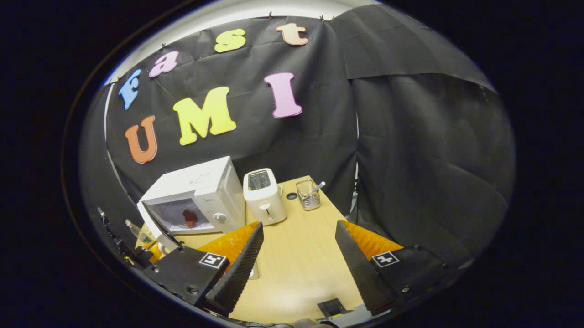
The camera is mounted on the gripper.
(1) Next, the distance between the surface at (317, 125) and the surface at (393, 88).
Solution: 52.2 centimeters
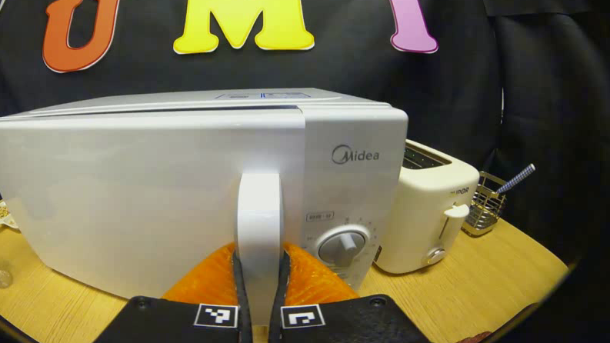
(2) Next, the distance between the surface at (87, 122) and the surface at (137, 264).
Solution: 13.5 centimeters
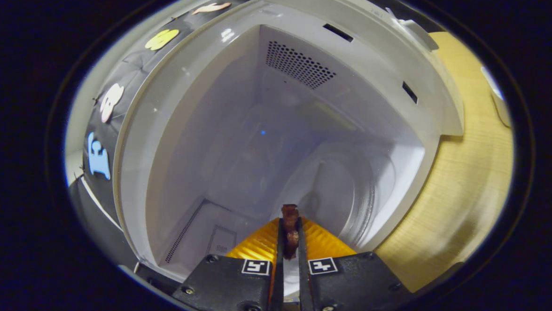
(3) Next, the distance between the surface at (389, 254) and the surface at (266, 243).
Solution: 16.3 centimeters
